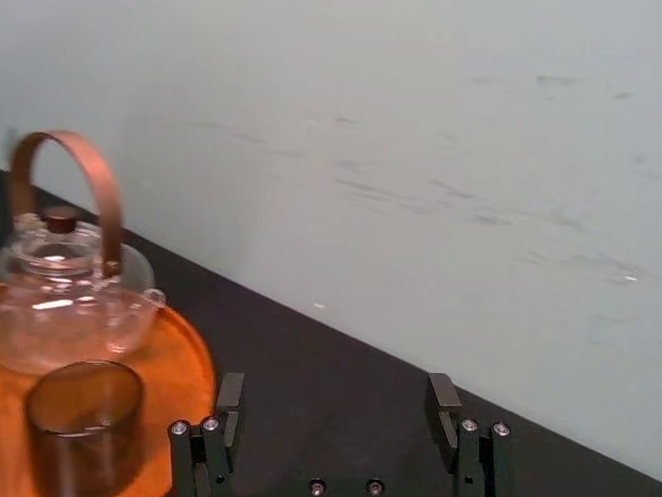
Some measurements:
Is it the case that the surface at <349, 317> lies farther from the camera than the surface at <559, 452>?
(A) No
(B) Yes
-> (B) Yes
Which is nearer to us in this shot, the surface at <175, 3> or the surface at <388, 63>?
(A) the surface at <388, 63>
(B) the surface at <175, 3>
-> (A) the surface at <388, 63>
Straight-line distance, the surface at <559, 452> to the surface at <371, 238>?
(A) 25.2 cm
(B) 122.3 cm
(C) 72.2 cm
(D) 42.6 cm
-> (A) 25.2 cm
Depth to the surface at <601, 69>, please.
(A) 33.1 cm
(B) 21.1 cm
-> (A) 33.1 cm
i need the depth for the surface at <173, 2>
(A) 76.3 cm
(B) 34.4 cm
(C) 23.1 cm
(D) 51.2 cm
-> (D) 51.2 cm
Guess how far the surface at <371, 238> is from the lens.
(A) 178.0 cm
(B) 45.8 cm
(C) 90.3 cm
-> (B) 45.8 cm
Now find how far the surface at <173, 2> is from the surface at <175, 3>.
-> 0.4 cm.
